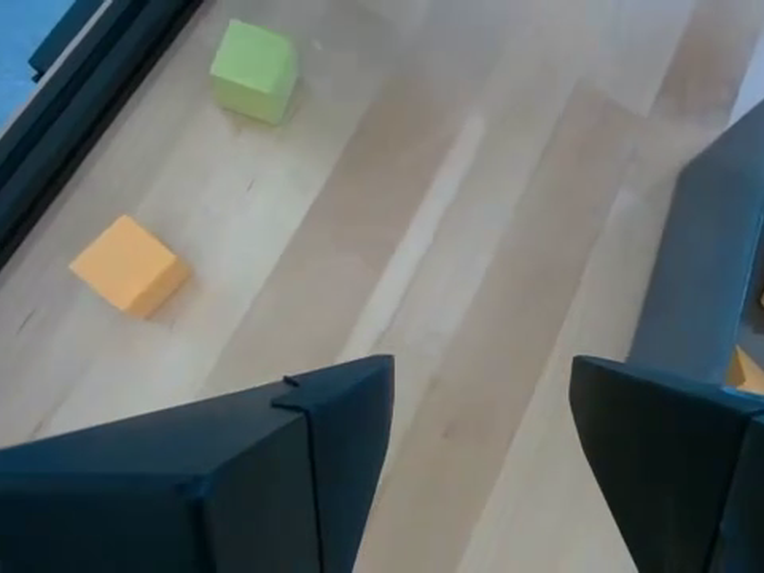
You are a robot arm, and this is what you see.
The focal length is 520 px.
In the real scene, the light green block at (x=253, y=69) and the orange block at (x=126, y=265) are separated by 11 cm, point to point.
The orange block at (x=126, y=265) appears at a camera distance of 21 cm.
The z-distance from the camera to the light green block at (x=253, y=69) is 24 cm.
The span of the orange block at (x=126, y=265) from edge to edge is 4 cm.
